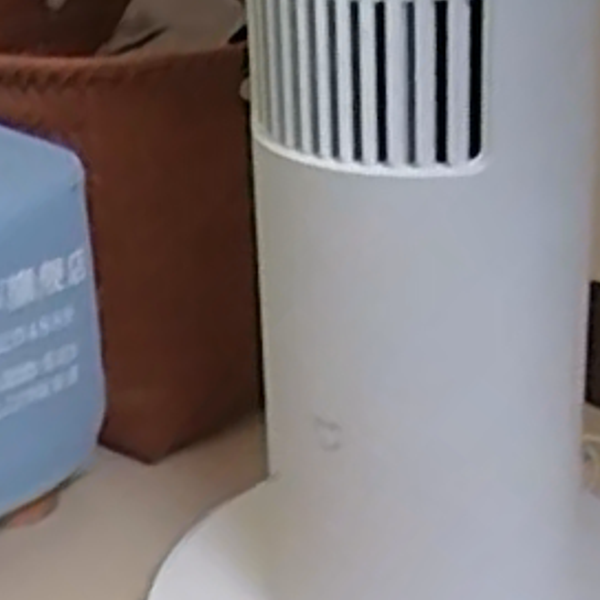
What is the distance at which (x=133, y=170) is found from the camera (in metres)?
0.74

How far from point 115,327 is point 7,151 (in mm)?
127

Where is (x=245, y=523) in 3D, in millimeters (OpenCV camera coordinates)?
(-29, 115, 678)

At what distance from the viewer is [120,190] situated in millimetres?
751

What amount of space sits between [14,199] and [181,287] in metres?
0.11

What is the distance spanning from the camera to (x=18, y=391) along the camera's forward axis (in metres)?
0.71

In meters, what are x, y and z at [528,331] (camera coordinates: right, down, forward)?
(0.102, 0.013, 0.590)

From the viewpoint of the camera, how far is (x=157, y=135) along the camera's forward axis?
72.8 centimetres

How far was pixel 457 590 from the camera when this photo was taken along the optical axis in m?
0.63

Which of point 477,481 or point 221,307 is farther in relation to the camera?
point 221,307

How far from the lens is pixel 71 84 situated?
0.75m

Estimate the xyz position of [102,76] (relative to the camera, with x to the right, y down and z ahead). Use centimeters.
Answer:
(-11.7, -13.3, 74.1)

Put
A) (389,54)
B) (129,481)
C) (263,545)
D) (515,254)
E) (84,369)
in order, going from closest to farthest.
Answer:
(389,54), (515,254), (263,545), (84,369), (129,481)

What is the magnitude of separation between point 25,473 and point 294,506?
17.1 centimetres

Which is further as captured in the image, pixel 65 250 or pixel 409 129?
pixel 65 250

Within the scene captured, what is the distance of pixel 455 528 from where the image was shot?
0.62 m

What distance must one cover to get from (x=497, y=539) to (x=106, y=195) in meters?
0.30

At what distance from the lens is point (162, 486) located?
848 mm

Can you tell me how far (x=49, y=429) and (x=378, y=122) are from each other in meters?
0.32

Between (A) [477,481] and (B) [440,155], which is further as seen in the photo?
(A) [477,481]

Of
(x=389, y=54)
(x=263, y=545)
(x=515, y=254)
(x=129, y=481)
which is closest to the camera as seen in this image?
(x=389, y=54)

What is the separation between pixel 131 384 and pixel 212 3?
27.7 cm

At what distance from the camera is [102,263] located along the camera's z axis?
76.6cm
